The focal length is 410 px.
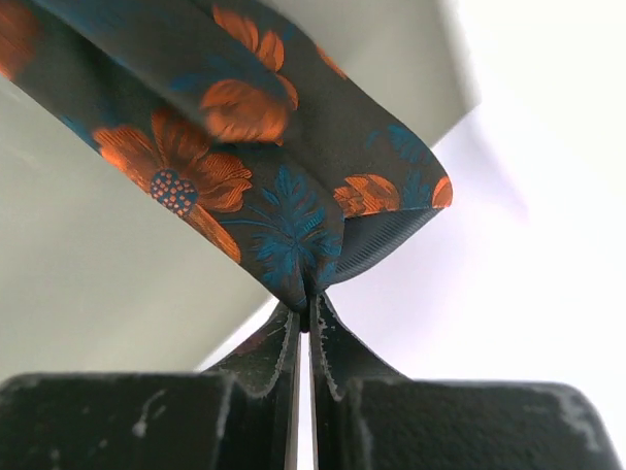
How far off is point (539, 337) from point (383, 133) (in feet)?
0.591

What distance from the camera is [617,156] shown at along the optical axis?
26.5cm

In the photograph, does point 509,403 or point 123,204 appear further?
point 123,204

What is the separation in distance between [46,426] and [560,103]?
0.348 metres

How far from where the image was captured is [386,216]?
6.34 inches

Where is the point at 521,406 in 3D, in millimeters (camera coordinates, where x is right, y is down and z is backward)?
(17, 14, -33)

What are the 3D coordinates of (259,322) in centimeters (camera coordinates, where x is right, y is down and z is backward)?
(-4.3, 7.0, -32.5)

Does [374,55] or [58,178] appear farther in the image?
[374,55]

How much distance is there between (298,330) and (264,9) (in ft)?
0.463

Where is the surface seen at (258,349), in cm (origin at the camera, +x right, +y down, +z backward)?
(-1.2, 2.5, -8.8)

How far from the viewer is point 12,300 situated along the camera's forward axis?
201 millimetres

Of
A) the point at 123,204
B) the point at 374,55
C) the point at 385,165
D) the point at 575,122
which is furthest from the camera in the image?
the point at 575,122

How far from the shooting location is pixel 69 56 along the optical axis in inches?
5.47

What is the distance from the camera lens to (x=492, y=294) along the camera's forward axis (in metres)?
0.278

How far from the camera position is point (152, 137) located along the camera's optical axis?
5.46 inches

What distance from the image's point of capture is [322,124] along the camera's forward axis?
0.163 m

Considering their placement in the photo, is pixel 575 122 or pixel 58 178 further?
pixel 575 122

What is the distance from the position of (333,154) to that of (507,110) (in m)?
0.211

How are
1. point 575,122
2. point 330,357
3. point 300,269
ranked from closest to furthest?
1. point 330,357
2. point 300,269
3. point 575,122

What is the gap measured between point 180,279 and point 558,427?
9.51 inches

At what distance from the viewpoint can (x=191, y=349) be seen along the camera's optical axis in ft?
0.985

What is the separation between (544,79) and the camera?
29.8 cm

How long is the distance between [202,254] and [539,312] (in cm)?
21.9
